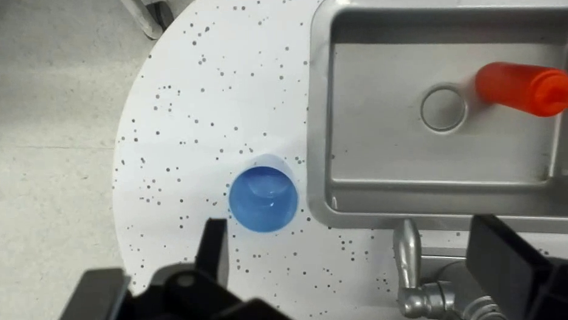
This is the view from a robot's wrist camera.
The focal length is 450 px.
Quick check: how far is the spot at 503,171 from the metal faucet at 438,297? 159 mm.
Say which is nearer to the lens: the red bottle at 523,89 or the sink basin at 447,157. The red bottle.
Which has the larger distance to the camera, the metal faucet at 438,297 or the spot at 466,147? The spot at 466,147.
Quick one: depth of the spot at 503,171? 412 mm.
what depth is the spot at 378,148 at 413 mm.
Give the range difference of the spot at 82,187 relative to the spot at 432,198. 562 mm.
